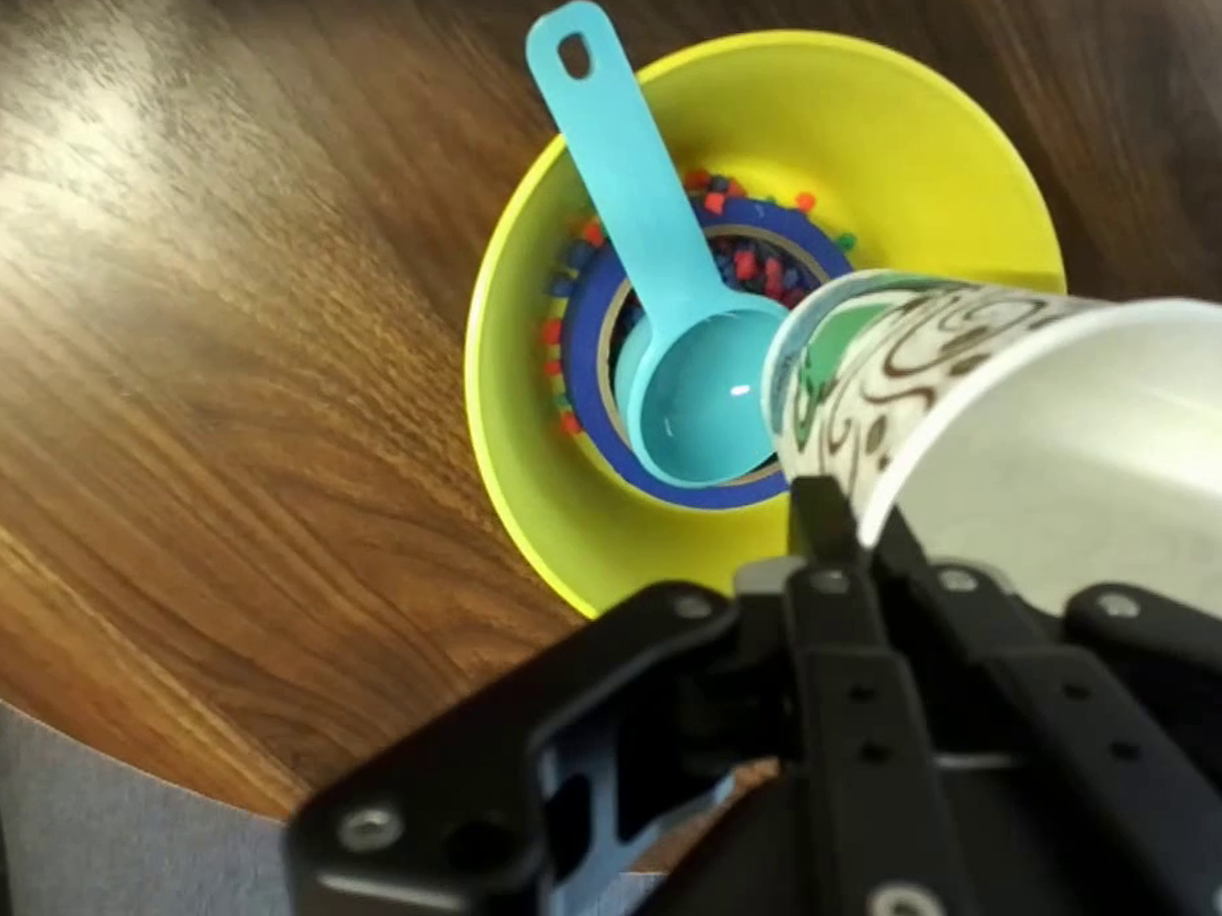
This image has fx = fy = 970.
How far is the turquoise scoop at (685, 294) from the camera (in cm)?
28.0
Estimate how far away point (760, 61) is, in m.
0.254
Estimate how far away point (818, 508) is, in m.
0.153
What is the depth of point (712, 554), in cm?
32.1
